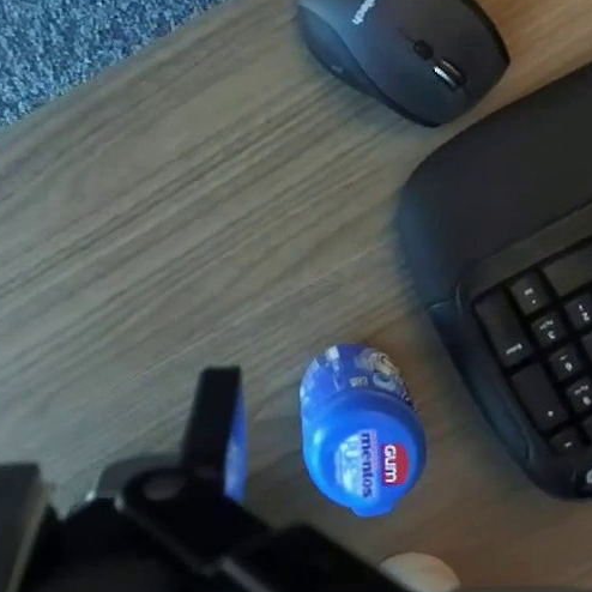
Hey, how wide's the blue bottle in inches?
2.1 inches or so.
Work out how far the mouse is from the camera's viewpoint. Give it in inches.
I'd say 16.1 inches.
